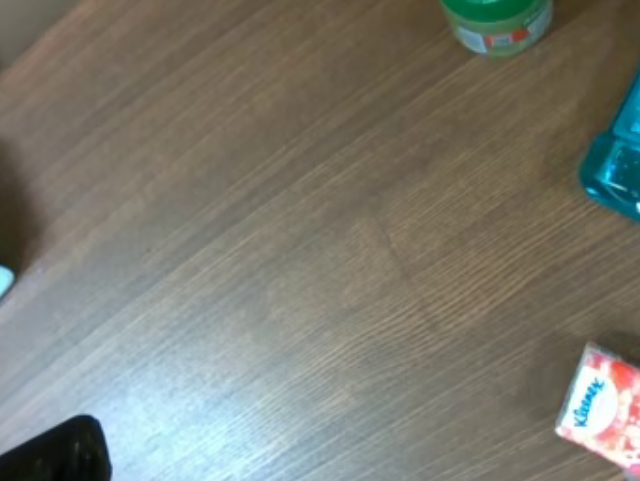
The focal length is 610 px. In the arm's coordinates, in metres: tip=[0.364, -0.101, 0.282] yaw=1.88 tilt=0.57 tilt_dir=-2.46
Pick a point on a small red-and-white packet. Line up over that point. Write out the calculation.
Small red-and-white packet: pixel (633, 419)
Spot straight below the gripper: (509, 326)
Gap right in the image ≈ 0.067 m
Gap up in the image ≈ -0.047 m
Image right, in the arm's axes = (cos(yaw), sin(yaw)) = (cos(1.88), sin(1.88)) = (-0.304, 0.953)
Image up, in the arm's axes = (-sin(yaw), cos(yaw)) = (-0.953, -0.304)
Move = gap right × image right + gap up × image up = 0.067 × (-0.304, 0.953) + (-0.047) × (-0.953, -0.304) = (0.024, 0.078) m
New position = tip + move = (0.364, -0.101) + (0.024, 0.078) = (0.388, -0.023) m
Length of the move = √(0.024² + 0.078²) = 0.082 m
Lined up before moving (within 0.02 m)? 0.082 ≥ 0.02, so no
